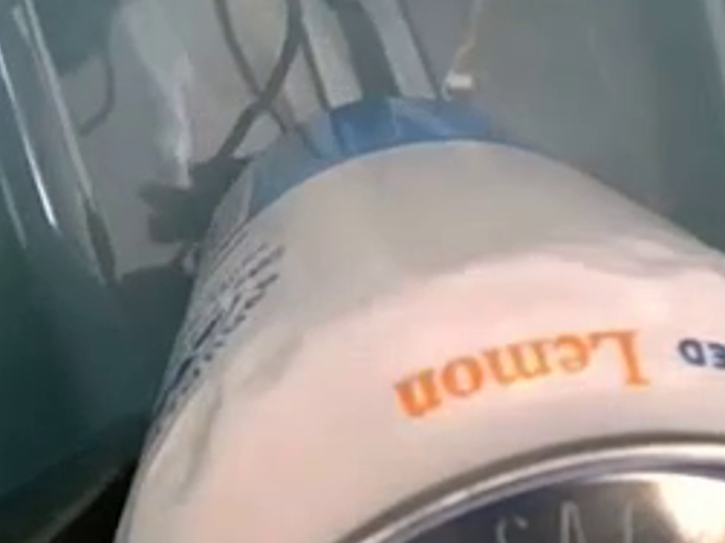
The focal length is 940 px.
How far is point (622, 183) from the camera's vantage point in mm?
190

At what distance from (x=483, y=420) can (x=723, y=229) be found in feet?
0.482

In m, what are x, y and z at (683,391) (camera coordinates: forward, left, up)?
(0.063, -0.022, -0.008)

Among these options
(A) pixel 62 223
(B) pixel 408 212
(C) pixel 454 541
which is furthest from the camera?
(A) pixel 62 223

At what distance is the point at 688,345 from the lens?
6.5 centimetres

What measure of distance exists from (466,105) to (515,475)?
0.133 metres

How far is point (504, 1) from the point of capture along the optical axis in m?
0.186

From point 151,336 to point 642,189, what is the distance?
102 millimetres

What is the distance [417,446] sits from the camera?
0.204 ft

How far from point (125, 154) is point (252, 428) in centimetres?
12.1

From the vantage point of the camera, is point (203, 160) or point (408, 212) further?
point (203, 160)

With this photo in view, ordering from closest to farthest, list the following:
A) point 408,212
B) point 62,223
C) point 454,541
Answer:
point 454,541, point 408,212, point 62,223

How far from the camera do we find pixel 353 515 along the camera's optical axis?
61mm

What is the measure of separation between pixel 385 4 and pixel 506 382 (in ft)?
0.442

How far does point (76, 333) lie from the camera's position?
0.570 ft

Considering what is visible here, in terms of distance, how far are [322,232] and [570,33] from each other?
0.383ft

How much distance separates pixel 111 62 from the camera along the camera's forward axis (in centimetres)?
17.8

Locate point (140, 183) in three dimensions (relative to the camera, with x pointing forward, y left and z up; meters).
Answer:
(0.179, 0.042, 0.017)

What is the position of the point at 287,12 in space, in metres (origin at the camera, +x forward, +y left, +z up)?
(0.182, 0.014, 0.049)

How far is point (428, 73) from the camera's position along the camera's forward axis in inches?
7.29

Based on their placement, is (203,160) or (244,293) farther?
(203,160)

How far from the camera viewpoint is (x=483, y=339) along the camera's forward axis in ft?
0.217
